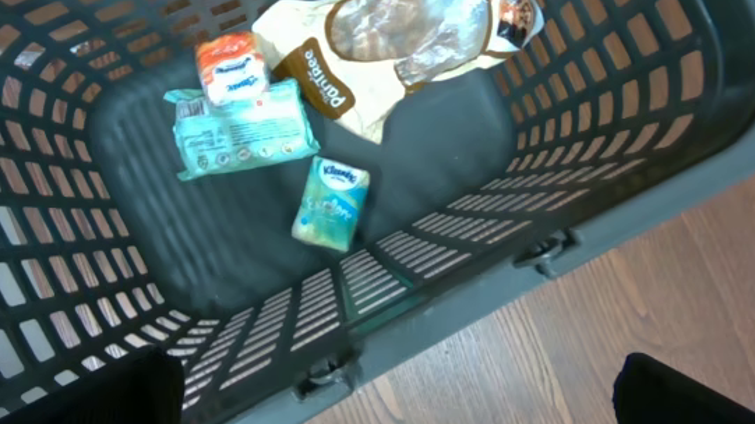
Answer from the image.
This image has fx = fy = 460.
1. With the camera turning leftward, would whatever is at the centre of the current view leave the shot earlier or later than the snack bag @ (233, 78)?
earlier
2. Where should a robot be, left or right of the snack bag @ (233, 78), to pull it away from the side edge of the picture it's nearest?
right
